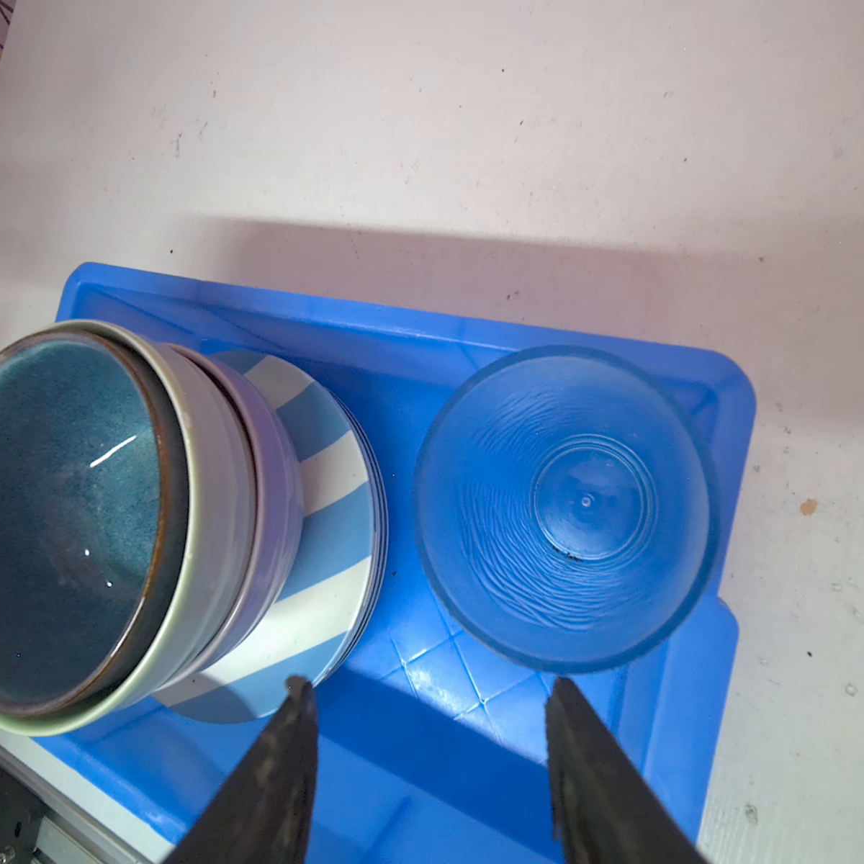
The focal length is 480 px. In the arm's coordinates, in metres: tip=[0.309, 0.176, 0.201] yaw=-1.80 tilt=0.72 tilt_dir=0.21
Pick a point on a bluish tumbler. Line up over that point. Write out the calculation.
Bluish tumbler: pixel (569, 520)
Where the gripper would land: (483, 650)
Offset right in the image ≈ 0.015 m
Offset up in the image ≈ 0.034 m
Image right, in the arm's axes = (cos(yaw), sin(yaw)) = (cos(-1.80), sin(-1.80)) = (-0.227, -0.974)
Image up, in the arm's axes = (-sin(yaw), cos(yaw)) = (0.974, -0.227)
Move = offset right * image right + offset up * image up = 0.015 * (-0.227, -0.974) + 0.034 * (0.974, -0.227) = (0.030, -0.022) m
New position = tip + move = (0.309, 0.176) + (0.030, -0.022) = (0.339, 0.154) m
Distance to move = sqrt(0.030^2 + (-0.022)^2) = 0.037 m
Lined up before moving (within 0.02 m)? 0.037 >= 0.02, so no
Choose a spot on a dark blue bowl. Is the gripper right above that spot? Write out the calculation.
Dark blue bowl: pixel (55, 490)
Where the gripper would land: (483, 650)
Offset right in the image ≈ -0.229 m
Offset up in the image ≈ 0.049 m
Image right, in the arm's axes = (cos(yaw), sin(yaw)) = (cos(-1.80), sin(-1.80)) = (-0.227, -0.974)
Image up, in the arm's axes = (-sin(yaw), cos(yaw)) = (0.974, -0.227)
Move = offset right * image right + offset up * image up = -0.229 * (-0.227, -0.974) + 0.049 * (0.974, -0.227) = (0.100, 0.212) m
New position = tip + move = (0.309, 0.176) + (0.100, 0.212) = (0.409, 0.388) m
Distance to move = sqrt(0.100^2 + 0.212^2) = 0.234 m
Lined up (within 0.02 m)? 0.234 >= 0.02, so no
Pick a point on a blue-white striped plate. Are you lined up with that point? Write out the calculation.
Blue-white striped plate: pixel (304, 637)
Where the gripper would land: (483, 650)
Offset right in the image ≈ -0.126 m
Offset up in the image ≈ -0.025 m (as if seen from straight overhead; perspective puts the point's pixel above the landing spot)
Image right, in the arm's axes = (cos(yaw), sin(yaw)) = (cos(-1.80), sin(-1.80)) = (-0.227, -0.974)
Image up, in the arm's axes = (-sin(yaw), cos(yaw)) = (0.974, -0.227)
Move = offset right * image right + offset up * image up = -0.126 * (-0.227, -0.974) + (-0.025) * (0.974, -0.227) = (0.004, 0.128) m
New position = tip + move = (0.309, 0.176) + (0.004, 0.128) = (0.313, 0.304) m
Distance to move = sqrt(0.004^2 + 0.128^2) = 0.128 m
Lined up (within 0.02 m)? 0.128 >= 0.02, so no
